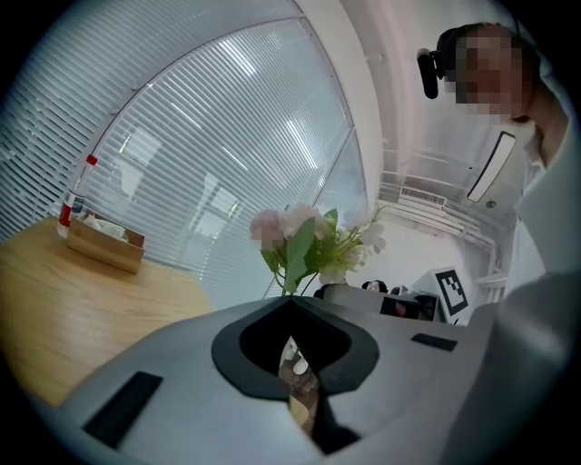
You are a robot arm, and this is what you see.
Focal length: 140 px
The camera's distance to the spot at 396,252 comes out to 244 centimeters.
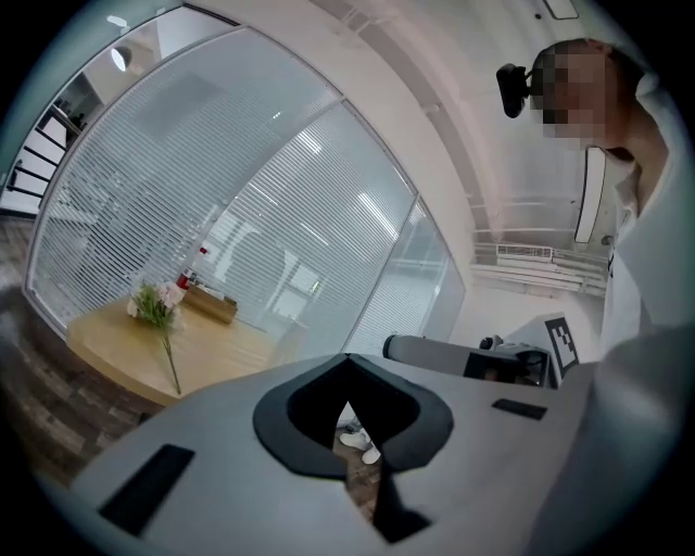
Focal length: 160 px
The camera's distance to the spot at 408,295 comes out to 152 centimeters.
